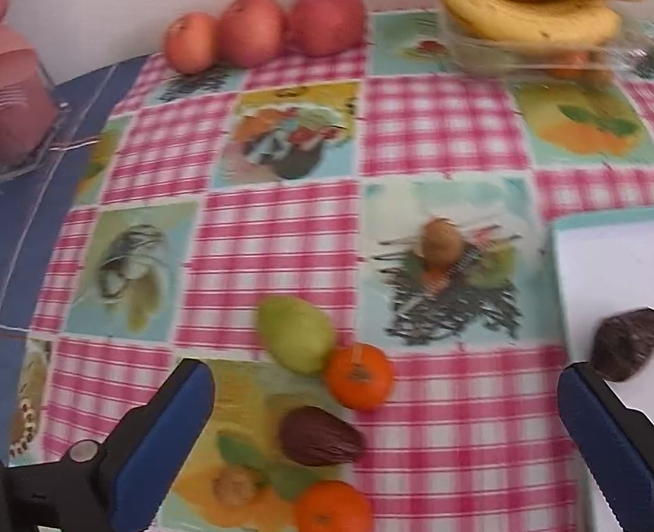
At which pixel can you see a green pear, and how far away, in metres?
[294,336], 0.213 metres

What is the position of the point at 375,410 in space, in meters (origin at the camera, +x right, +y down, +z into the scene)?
(0.025, 0.079, 0.217)

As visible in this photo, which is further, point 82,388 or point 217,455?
point 82,388

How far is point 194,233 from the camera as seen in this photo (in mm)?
299

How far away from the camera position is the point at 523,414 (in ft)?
0.644

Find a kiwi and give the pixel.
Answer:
(441, 241)

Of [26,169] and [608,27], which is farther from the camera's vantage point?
[26,169]

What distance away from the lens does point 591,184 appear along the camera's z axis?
0.790ft

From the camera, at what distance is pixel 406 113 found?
0.304 metres

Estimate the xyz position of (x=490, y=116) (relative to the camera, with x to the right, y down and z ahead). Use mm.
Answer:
(123, -114, 286)

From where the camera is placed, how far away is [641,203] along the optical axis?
22.6 cm

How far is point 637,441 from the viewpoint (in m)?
0.063

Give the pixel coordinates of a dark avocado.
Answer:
(319, 436)

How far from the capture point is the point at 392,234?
26.3 centimetres

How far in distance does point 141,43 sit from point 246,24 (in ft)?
0.695

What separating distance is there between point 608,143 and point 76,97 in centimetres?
61.7

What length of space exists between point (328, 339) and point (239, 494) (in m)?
0.099

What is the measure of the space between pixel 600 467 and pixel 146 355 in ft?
0.872

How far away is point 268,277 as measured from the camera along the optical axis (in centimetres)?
27.0
